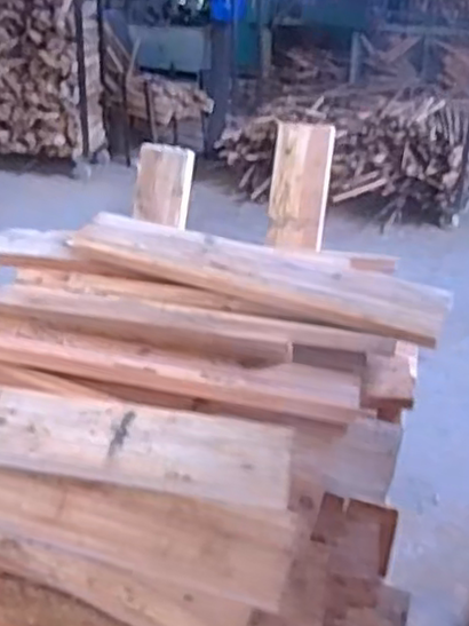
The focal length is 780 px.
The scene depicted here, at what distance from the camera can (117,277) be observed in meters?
1.01

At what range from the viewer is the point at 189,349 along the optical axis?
87.6cm

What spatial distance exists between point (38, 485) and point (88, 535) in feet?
0.22

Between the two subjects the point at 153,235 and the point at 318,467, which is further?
the point at 153,235

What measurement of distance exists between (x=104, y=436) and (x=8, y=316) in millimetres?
223

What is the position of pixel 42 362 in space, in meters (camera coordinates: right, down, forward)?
(-0.207, 0.053, 0.842)

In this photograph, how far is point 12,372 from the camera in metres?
0.84

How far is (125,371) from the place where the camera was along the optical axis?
829mm

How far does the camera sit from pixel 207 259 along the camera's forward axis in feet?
3.23

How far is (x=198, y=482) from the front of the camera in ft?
2.41

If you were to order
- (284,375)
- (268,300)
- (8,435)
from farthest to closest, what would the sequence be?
(268,300), (284,375), (8,435)

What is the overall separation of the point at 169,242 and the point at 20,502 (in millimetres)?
398

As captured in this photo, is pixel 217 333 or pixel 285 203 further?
pixel 285 203

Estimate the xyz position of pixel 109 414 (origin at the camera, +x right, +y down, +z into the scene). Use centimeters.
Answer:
(-12.5, 10.1, 78.7)

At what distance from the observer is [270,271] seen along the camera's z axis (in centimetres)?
95.5

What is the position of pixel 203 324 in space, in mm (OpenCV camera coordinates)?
(-36, 12, 880)

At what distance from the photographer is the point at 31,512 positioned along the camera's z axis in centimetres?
74.1

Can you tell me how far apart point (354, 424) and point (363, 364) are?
13.8cm

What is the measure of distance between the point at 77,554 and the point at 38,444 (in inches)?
4.21

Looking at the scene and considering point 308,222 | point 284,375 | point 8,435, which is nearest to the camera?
point 8,435

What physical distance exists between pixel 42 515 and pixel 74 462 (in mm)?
54

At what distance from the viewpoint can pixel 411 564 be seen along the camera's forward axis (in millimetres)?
2353

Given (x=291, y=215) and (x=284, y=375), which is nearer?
(x=284, y=375)
